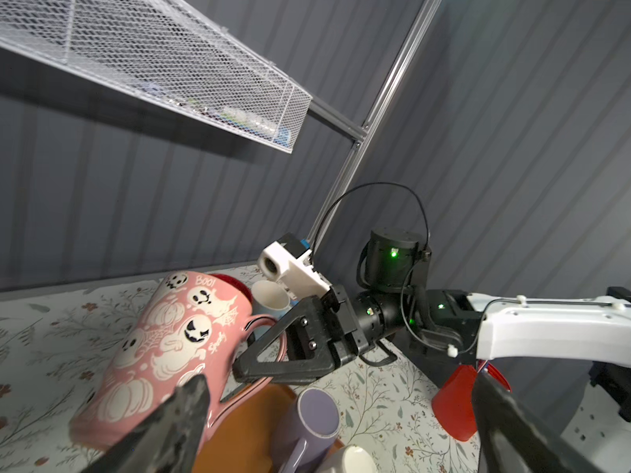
Compared with the pink ghost mug at (196,321), the handle at (301,445) sits to the right in the photo.
The way the pink ghost mug at (196,321) must go, vertically in the frame, to land at the handle at (301,445) is down.
toward the pink ghost mug at (196,321), the camera-relative depth direction for the handle at (301,445): closer
